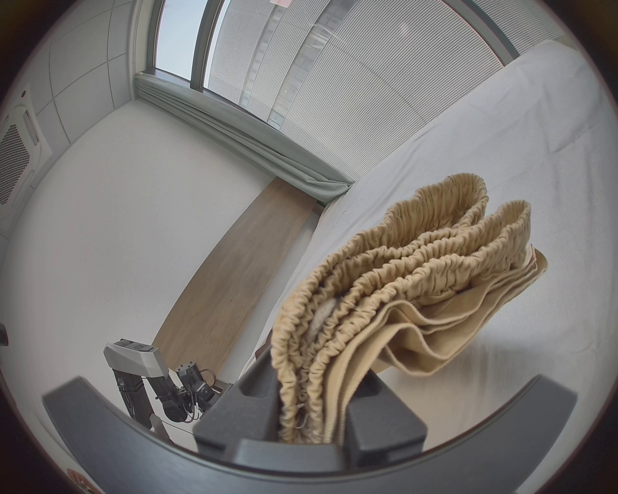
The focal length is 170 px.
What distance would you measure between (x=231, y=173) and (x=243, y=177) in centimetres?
10.1

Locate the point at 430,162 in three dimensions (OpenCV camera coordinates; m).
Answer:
(0.406, -0.281, 0.442)

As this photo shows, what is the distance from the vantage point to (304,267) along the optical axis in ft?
2.943

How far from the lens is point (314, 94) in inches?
32.70

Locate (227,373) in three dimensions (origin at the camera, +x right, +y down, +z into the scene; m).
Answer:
(-0.448, 0.699, 0.733)

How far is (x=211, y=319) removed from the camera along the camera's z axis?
778mm

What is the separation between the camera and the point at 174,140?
102.8cm

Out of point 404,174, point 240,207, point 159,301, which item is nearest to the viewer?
point 404,174

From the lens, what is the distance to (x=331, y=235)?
2.744 ft

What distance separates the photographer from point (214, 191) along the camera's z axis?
3.520 feet

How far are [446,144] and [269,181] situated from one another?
1.208 metres

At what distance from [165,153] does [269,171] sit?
0.890 m

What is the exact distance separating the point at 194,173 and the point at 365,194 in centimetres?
119.9

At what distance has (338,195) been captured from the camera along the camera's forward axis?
1190 millimetres

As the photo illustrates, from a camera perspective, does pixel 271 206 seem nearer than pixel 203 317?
No

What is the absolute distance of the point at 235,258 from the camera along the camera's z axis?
955mm

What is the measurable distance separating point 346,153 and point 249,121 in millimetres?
722

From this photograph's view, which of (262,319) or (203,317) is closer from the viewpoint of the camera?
(203,317)

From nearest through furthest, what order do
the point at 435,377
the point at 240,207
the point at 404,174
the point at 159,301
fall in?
the point at 435,377
the point at 404,174
the point at 159,301
the point at 240,207

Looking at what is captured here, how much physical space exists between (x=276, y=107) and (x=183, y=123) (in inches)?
37.94

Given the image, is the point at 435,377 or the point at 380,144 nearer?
the point at 435,377

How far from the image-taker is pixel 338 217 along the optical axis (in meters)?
0.918

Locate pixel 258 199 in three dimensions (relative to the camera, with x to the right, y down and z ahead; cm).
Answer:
(-36.1, -35.0, 115.8)
